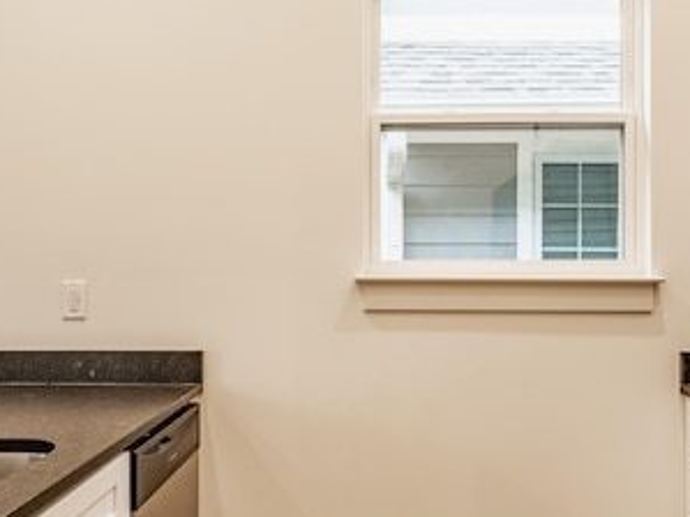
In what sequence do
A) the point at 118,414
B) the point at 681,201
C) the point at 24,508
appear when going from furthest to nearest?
the point at 681,201 → the point at 118,414 → the point at 24,508

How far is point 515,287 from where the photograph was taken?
2.48m

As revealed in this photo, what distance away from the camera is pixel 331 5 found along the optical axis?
8.31 ft

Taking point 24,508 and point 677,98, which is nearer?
point 24,508

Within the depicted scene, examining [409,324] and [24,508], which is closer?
[24,508]

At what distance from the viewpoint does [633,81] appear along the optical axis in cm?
260

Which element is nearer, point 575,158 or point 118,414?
point 118,414

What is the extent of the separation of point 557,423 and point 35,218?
5.59 ft

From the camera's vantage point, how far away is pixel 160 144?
256 cm

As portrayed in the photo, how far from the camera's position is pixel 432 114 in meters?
2.61

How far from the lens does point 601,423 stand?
2.48 meters

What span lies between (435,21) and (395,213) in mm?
626

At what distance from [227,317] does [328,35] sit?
0.91 meters

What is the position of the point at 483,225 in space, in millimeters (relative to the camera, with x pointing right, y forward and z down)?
(439, 2617, -105)

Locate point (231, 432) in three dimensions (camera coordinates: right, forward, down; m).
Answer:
(-0.34, 2.54, 0.53)

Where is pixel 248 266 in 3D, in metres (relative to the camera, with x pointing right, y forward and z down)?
(-0.29, 2.54, 0.02)

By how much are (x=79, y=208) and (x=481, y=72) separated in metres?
1.32

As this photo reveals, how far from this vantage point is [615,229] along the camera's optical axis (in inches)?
102

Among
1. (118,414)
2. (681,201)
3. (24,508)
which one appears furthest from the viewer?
(681,201)

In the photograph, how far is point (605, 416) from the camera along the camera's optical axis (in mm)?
2479

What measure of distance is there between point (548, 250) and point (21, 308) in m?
1.64

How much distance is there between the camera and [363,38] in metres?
2.54

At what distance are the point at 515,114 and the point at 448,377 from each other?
841 millimetres
